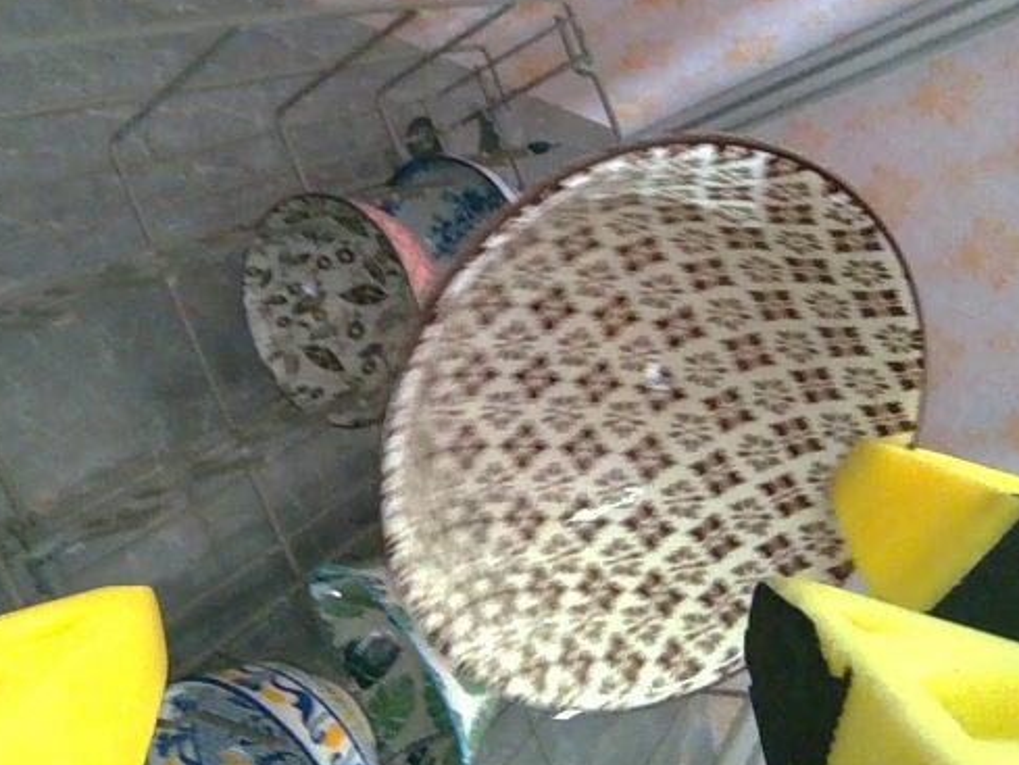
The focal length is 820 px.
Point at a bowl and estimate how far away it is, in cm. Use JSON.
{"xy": [661, 424], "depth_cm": 20.0}
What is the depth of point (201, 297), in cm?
46.8
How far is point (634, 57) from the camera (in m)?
0.72
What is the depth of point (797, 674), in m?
0.08
